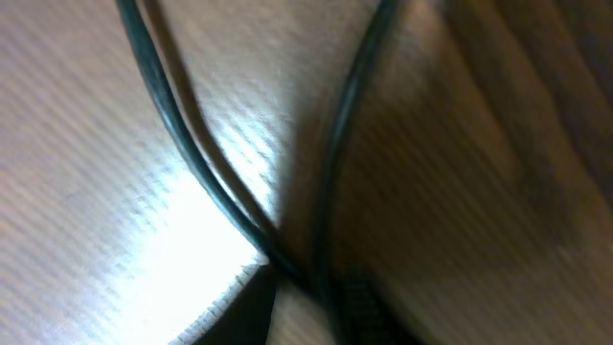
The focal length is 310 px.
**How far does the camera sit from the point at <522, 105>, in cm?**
7.7 cm

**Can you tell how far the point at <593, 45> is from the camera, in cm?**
7.2 cm

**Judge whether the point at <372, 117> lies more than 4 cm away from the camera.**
yes

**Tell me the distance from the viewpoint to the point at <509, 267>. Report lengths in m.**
0.091 m

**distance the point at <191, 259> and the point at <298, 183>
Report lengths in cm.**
4.5 cm

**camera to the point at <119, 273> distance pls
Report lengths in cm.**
10.6 cm

